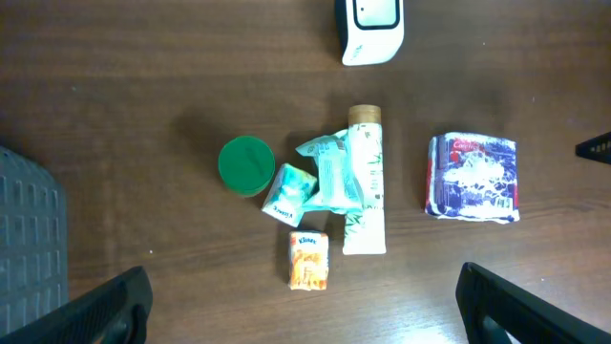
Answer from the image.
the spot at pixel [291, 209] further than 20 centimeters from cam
Yes.
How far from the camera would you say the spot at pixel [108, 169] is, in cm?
40.8 centimeters.
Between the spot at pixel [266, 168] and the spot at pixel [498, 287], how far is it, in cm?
30.4 centimeters.
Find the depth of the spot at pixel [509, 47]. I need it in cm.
57.5 centimeters.
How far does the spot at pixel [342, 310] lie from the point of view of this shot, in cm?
43.9 centimeters.
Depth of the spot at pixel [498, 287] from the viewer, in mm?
79 millimeters.
